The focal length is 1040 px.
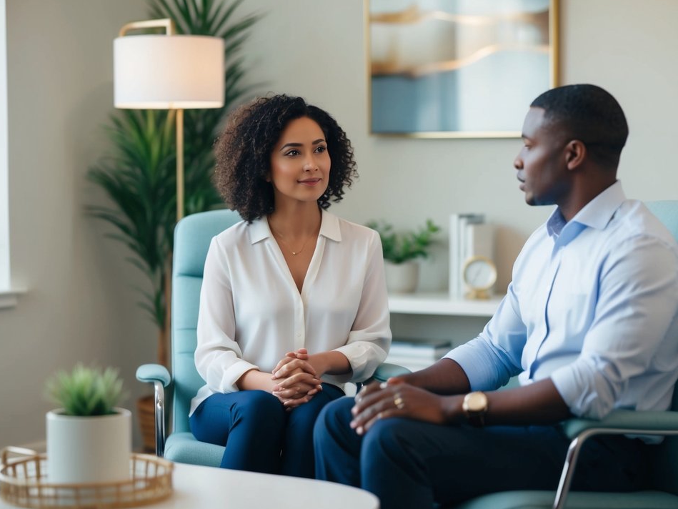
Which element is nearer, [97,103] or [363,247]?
[363,247]

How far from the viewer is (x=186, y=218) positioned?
2.92m

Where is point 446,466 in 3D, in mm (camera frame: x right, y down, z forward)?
(202, 396, 1942)

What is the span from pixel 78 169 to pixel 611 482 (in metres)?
2.72

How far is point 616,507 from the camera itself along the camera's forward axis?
1.95 meters

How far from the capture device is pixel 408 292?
395 cm

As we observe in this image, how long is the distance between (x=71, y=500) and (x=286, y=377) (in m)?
0.79

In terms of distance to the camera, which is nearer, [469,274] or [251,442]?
[251,442]

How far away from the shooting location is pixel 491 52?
12.6 feet

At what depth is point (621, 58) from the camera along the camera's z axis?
11.9 ft

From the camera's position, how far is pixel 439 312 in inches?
144

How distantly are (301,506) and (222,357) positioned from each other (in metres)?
0.88

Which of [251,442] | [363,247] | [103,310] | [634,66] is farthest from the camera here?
[103,310]

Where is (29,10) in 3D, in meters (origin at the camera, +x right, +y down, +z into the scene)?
(-1.14, -0.90, 3.87)

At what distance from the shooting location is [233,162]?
2.69 meters

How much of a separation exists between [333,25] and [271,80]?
352mm

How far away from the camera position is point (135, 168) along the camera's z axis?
4.15 m

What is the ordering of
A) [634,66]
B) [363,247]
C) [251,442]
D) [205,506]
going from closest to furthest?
[205,506] → [251,442] → [363,247] → [634,66]

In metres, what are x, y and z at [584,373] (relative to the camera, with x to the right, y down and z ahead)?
(0.45, 0.22, 1.88)

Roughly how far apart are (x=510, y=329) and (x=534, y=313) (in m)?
0.13

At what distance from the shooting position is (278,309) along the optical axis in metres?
2.56

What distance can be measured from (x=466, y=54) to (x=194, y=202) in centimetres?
119
